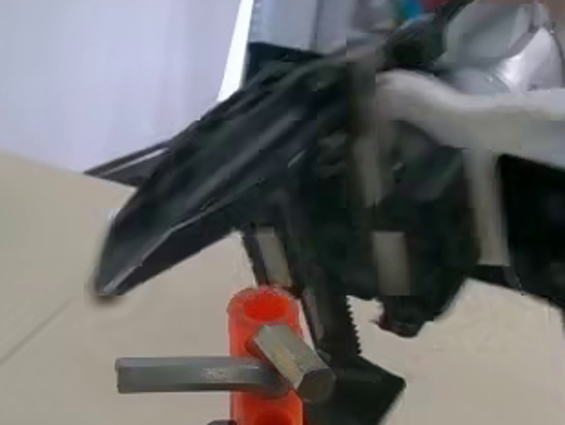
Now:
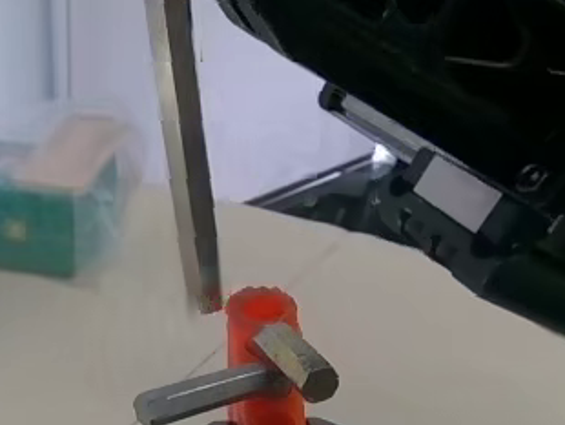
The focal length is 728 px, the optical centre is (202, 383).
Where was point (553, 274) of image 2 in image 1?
moved
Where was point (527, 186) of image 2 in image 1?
moved
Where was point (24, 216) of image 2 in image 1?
out of view
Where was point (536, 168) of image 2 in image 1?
moved
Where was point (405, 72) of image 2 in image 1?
moved
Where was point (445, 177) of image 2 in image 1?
moved
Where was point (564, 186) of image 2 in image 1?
moved
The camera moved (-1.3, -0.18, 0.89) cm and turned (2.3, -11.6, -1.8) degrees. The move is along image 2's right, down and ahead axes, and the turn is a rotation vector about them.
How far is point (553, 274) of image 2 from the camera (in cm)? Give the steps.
Match in image 1: it moved, so can't triangulate
Depth by eye: about 11.8 cm
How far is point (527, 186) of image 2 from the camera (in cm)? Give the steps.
Match in image 1: it moved, so can't triangulate
Depth by eye: about 10.5 cm
